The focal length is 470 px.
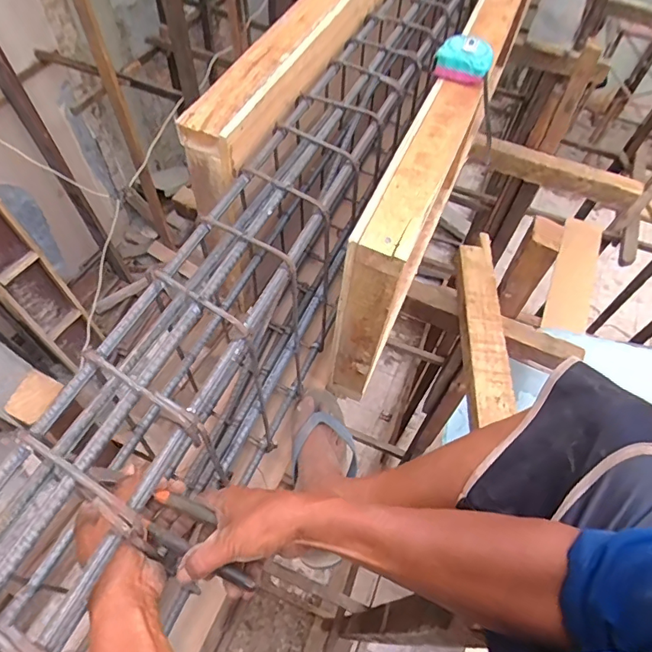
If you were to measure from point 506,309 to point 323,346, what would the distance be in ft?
1.273

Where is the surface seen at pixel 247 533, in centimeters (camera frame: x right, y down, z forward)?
(-7.1, 18.6, 42.1)

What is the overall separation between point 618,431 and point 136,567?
1.532 feet

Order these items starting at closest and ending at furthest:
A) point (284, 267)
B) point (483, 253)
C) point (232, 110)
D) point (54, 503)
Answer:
1. point (54, 503)
2. point (284, 267)
3. point (232, 110)
4. point (483, 253)

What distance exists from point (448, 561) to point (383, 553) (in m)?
0.056

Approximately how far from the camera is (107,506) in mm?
374

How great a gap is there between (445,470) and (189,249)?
41.1 cm

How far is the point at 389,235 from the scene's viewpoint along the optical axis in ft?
1.765

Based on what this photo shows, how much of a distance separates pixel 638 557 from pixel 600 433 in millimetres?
181

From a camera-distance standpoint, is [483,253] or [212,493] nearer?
[212,493]

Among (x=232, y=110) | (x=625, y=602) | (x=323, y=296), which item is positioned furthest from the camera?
(x=323, y=296)

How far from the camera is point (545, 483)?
50.2cm

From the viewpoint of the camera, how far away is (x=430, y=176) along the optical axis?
1.943ft

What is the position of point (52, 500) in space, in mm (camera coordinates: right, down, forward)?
(-222, 142, 382)

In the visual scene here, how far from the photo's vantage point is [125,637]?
35.7cm

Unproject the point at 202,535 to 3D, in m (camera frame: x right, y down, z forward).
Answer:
(-0.125, 0.212, 0.478)

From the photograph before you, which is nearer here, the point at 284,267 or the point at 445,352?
the point at 284,267

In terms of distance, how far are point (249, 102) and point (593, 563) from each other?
2.055 ft

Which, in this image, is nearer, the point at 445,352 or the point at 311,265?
the point at 311,265

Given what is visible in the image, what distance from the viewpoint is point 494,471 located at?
0.538 m

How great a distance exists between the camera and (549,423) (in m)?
0.516

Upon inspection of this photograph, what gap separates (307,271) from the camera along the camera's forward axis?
39.33 inches

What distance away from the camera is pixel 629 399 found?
498 mm
